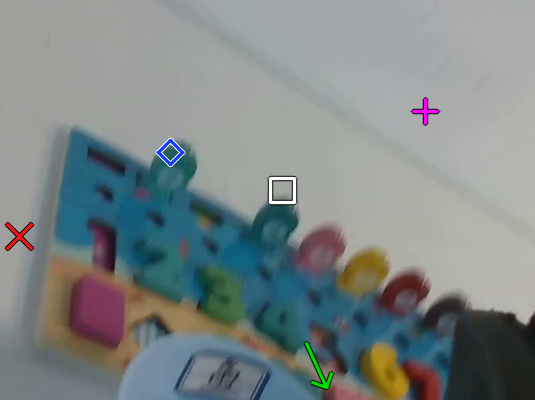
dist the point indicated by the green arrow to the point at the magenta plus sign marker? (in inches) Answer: 19.0
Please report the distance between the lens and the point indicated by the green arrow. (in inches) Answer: 17.2
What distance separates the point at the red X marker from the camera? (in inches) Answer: 15.1
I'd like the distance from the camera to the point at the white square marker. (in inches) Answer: 24.0
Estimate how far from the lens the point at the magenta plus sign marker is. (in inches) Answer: 33.8
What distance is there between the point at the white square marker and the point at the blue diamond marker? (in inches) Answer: 6.0
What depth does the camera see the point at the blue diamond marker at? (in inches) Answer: 18.6
